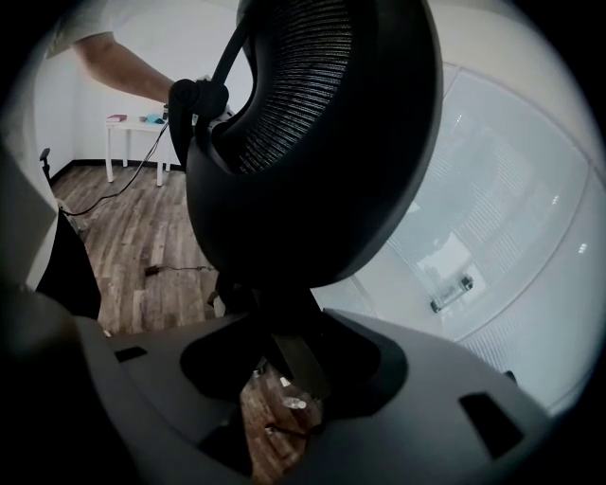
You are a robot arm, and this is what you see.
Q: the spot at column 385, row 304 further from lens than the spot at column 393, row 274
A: no
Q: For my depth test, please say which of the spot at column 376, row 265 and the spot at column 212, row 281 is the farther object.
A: spot at column 212, row 281
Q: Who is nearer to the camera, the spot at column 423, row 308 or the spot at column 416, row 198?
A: spot at column 423, row 308
